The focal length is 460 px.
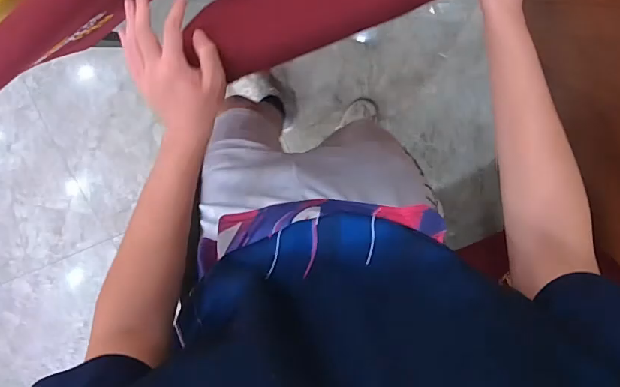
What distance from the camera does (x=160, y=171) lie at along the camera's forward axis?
0.46 meters

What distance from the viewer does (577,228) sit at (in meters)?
0.36

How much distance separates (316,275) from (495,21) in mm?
292

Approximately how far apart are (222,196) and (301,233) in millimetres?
210

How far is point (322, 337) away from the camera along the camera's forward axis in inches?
11.95

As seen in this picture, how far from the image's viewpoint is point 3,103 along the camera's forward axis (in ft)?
4.88

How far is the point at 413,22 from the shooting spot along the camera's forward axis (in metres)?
1.35

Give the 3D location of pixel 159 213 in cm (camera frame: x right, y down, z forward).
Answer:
(-14.7, 2.2, 43.8)

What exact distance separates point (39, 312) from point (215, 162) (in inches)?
66.92

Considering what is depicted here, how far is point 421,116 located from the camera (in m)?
1.45

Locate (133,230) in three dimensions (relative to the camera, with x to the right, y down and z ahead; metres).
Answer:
(-0.177, 0.040, 0.441)

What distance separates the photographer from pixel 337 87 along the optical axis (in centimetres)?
137.2

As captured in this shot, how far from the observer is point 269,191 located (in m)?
0.61

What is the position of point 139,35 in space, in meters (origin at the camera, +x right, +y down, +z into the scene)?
(-0.179, -0.163, 0.440)

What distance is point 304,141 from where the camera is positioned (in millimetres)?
1484
